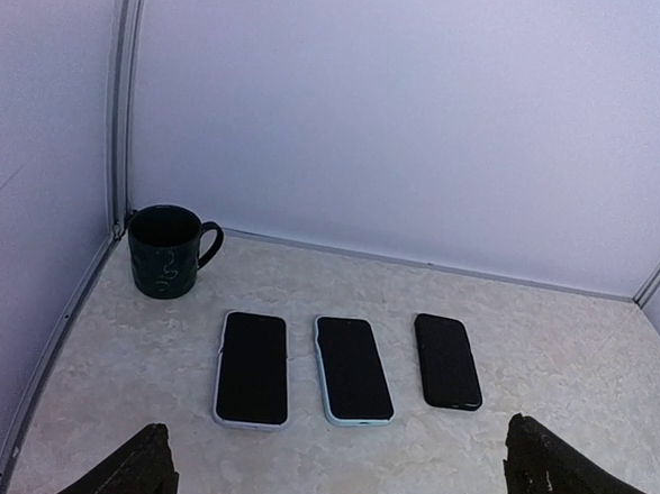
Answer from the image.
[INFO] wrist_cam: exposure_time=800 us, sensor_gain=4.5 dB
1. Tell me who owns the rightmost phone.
I can't tell from the photo who owns that phone.
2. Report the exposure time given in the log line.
The exposure time in the log line is 800 us.
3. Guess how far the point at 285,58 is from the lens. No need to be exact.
48 centimeters.
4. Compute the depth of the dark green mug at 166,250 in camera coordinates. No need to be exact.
41 centimeters.
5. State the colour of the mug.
Dark green.
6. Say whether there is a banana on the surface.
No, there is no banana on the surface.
